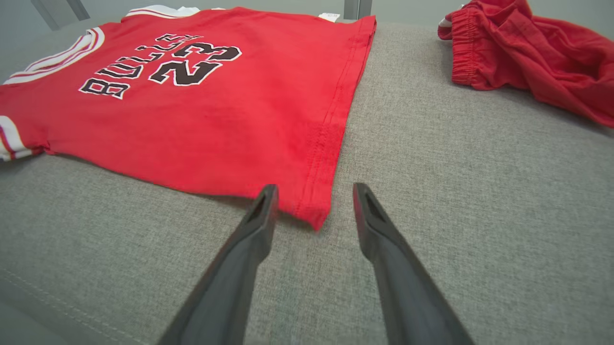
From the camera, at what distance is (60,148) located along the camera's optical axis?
0.184m

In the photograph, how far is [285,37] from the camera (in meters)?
0.271

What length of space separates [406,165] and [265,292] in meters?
0.119

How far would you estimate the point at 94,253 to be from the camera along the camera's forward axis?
141 millimetres

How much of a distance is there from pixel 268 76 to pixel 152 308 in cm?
19.4

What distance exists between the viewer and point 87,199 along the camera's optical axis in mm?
163

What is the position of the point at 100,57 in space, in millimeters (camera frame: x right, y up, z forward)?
(-253, 138, 278)

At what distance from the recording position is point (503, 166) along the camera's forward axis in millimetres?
157

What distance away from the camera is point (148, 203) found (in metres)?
0.157

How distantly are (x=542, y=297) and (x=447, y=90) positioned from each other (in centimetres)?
16.7

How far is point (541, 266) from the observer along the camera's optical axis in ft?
0.395

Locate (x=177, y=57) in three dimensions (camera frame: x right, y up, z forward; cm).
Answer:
(-14.0, 12.2, 25.4)

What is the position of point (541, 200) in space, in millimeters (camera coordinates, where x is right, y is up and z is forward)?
(148, -20, 141)

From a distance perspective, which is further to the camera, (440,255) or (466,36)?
(466,36)

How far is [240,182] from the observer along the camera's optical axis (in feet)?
0.508

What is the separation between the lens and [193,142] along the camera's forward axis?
0.177 metres

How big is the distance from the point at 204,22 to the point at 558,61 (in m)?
0.385

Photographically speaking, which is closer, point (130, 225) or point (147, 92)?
point (130, 225)

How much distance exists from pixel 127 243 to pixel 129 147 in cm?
7.7

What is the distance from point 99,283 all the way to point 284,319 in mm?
111
